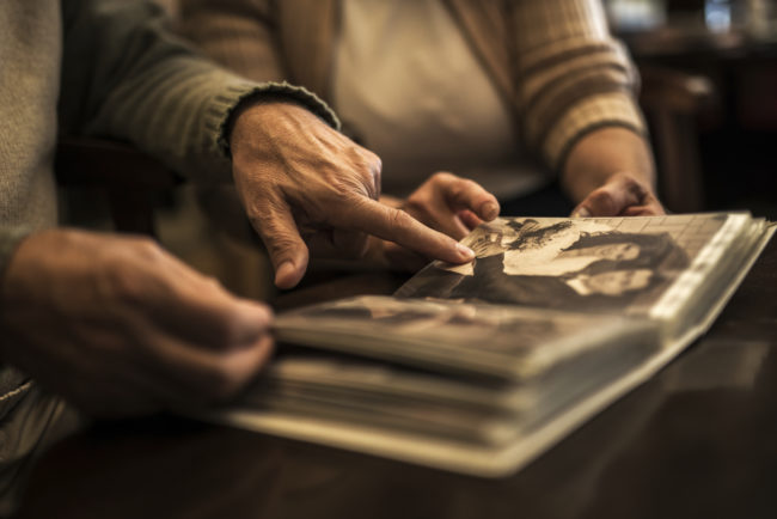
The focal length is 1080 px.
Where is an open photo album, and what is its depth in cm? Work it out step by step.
Position in the image: (503, 337)
Opposite edges: (212, 419), (771, 232)
Apparent size = sqrt((771 - 212)^2 + (419 - 232)^2) = 589 px
Actual size: about 32.0 cm
Depth = focal length * actual size / apparent size = 1080 * 32.0 / 589 = 58.7 cm
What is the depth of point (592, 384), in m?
0.579
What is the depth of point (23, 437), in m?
0.786
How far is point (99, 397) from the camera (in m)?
0.577
